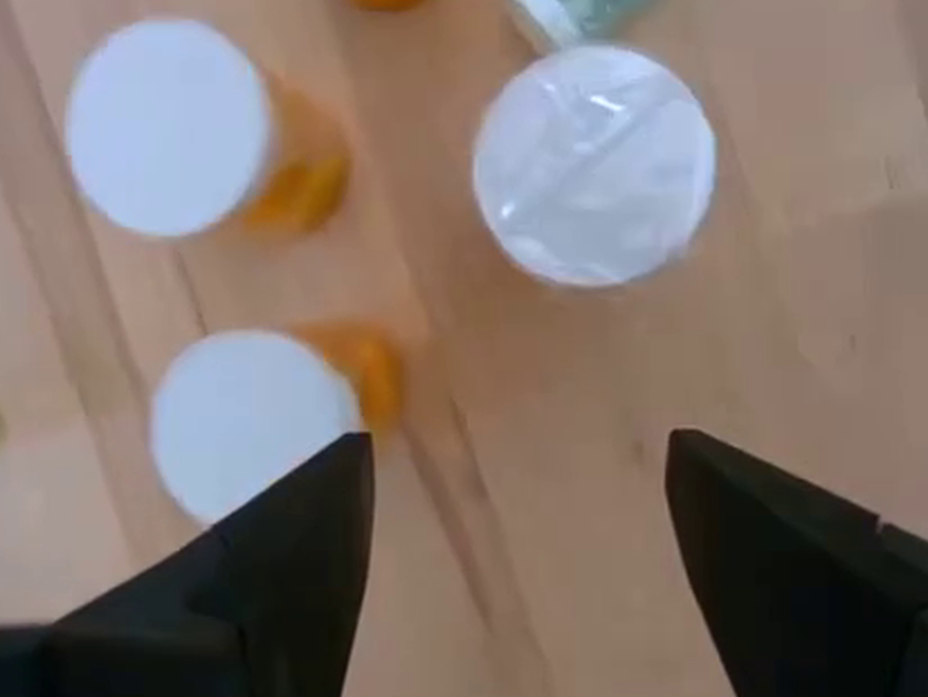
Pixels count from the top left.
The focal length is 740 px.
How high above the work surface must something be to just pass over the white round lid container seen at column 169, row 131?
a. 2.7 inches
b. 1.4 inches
a. 2.7 inches

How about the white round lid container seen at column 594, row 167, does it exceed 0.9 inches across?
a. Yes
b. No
a. Yes

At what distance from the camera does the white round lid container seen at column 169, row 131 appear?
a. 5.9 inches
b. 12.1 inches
a. 5.9 inches

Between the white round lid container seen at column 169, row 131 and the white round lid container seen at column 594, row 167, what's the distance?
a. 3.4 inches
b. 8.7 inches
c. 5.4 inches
a. 3.4 inches

